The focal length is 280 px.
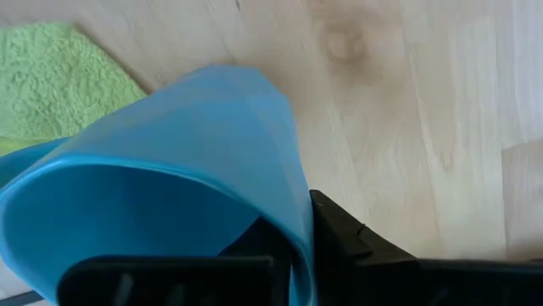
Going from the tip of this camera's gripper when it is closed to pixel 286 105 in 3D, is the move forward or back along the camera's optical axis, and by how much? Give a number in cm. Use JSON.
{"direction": "forward", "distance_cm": 5.0}

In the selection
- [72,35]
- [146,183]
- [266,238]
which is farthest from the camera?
[72,35]

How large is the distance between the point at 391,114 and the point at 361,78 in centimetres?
3.0

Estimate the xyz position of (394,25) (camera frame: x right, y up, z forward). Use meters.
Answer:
(0.066, 0.072, 0.150)

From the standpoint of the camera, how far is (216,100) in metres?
0.106

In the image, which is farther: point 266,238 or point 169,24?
point 169,24

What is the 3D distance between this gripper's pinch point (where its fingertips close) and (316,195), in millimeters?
10

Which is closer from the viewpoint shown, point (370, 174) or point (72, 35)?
point (72, 35)

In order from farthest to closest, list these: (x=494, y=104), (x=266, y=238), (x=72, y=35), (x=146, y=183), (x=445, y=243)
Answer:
(x=445, y=243)
(x=494, y=104)
(x=72, y=35)
(x=146, y=183)
(x=266, y=238)

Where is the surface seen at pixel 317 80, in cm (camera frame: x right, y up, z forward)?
(2.6, 4.5, 16.2)

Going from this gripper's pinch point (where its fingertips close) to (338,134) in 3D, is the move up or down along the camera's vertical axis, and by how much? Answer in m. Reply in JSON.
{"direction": "up", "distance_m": 0.033}

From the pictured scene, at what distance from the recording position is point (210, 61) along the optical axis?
15.8cm

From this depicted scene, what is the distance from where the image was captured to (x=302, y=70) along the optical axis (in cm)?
16.0

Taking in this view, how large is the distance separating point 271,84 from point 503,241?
0.216 metres

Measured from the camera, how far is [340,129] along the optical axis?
0.175 m

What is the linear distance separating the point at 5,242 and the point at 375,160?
18.0 cm

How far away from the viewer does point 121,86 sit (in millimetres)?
155

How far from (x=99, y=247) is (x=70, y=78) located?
0.309 feet

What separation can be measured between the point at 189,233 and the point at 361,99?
0.122 m

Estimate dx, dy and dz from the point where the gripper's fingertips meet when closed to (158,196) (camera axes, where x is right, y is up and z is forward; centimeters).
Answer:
(-6.2, 0.1, 1.3)

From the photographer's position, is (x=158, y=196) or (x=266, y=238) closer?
(x=266, y=238)

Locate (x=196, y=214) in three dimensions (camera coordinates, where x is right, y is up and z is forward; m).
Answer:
(-0.036, -0.027, 0.127)

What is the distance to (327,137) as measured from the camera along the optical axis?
17.7cm

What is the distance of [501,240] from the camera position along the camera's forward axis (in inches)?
8.29

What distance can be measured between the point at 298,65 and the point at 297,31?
0.058 ft

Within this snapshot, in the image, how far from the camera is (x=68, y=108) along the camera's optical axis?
14.2 centimetres

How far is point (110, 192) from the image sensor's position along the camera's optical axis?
0.108 meters
